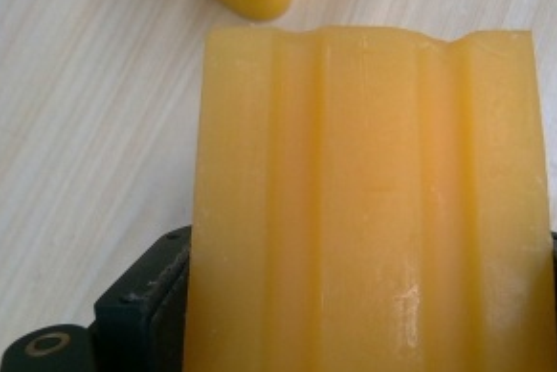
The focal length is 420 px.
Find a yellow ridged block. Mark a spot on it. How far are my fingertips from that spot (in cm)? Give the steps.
Where the fingertips would meet: at (359, 250), depth ~ 11.4 cm
Yellow ridged block: at (372, 342), depth ~ 7.3 cm
Forward = object depth - fingertip depth = 7.3 - 11.4 = -4.1 cm
Right of the fingertips ~ -0.1 cm
Down from the fingertips ~ 1.4 cm
Distance = sqrt(forward**2 + right**2 + down**2) = sqrt((-4.1)**2 + (-0.1)**2 + 1.4**2) = 4.3 cm
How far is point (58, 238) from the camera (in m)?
0.169
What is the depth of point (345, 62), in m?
0.081
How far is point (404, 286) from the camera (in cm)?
7.5
